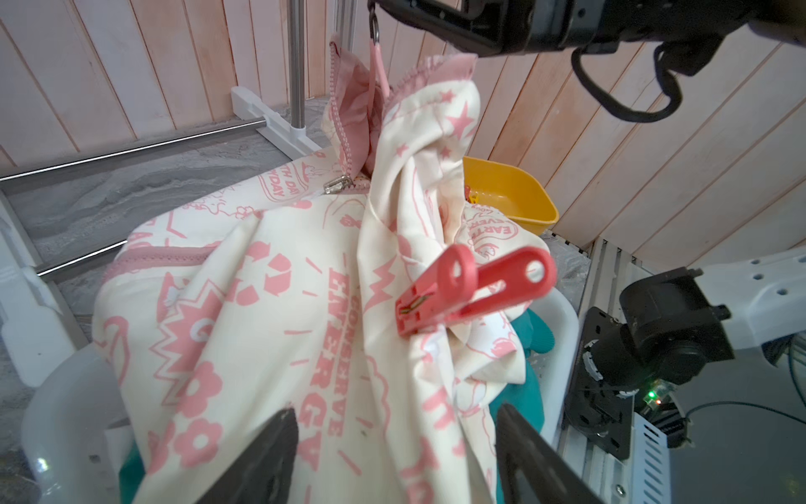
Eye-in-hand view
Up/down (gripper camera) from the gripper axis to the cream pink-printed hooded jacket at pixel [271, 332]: up
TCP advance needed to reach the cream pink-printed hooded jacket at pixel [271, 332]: 2.1 cm
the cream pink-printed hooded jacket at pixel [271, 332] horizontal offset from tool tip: left by 4.7 cm
